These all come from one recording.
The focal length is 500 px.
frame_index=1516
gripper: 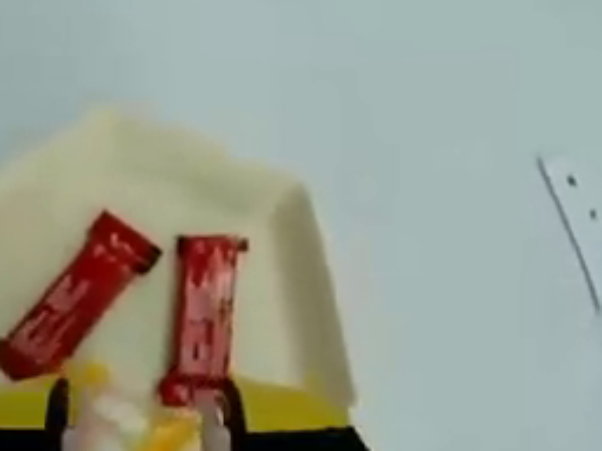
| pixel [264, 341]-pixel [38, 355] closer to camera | pixel [38, 355] |
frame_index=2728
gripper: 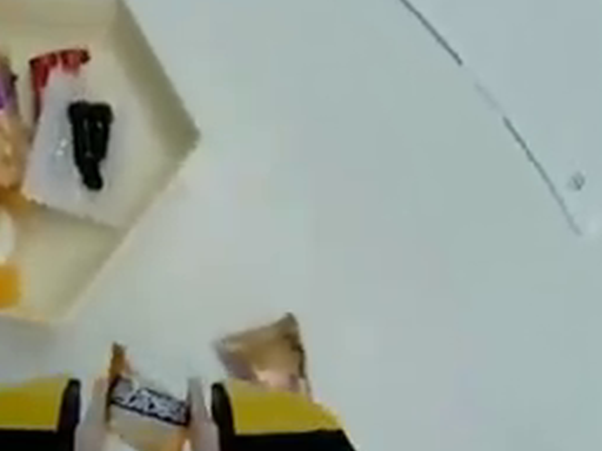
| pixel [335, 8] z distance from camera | 35.4 centimetres |
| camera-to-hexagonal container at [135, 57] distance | 26.4 centimetres |
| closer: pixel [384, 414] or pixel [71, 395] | pixel [71, 395] |
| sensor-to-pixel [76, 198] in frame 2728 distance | 22.8 centimetres |
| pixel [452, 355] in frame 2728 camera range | 29.0 centimetres |
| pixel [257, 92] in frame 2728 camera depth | 30.6 centimetres |
